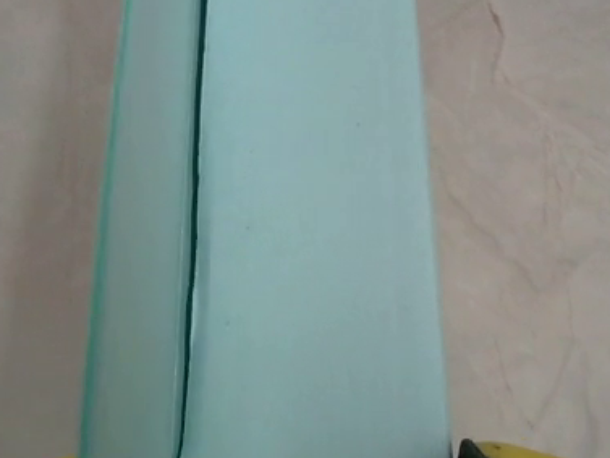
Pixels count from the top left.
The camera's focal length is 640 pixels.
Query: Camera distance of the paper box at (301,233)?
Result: roughly 91 millimeters
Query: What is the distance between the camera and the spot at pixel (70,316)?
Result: roughly 230 millimeters
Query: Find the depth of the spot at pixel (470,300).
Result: roughly 205 millimeters
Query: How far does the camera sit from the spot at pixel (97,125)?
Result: roughly 244 millimeters
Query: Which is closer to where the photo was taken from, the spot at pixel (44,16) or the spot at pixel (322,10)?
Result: the spot at pixel (322,10)
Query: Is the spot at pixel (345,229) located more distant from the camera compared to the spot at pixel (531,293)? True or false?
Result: false
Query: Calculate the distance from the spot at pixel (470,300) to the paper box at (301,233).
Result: roughly 129 millimeters
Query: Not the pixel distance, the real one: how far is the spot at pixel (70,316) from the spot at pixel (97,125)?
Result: roughly 73 millimeters
